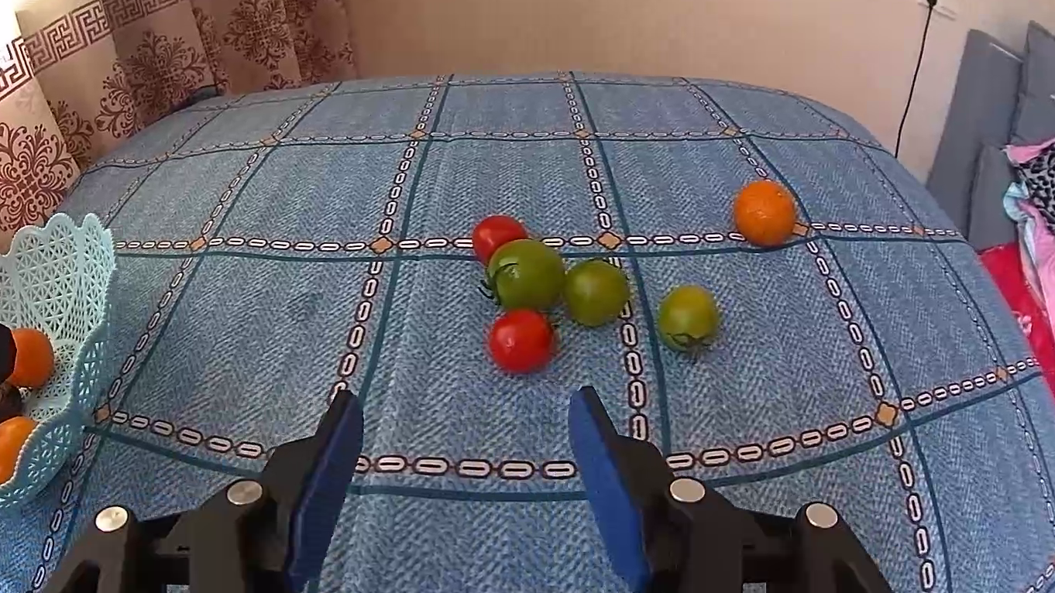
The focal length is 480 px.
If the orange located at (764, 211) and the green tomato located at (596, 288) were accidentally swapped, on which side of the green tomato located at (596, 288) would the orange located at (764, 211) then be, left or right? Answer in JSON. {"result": "left"}
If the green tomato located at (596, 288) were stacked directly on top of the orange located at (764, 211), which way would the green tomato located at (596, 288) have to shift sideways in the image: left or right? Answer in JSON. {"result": "right"}
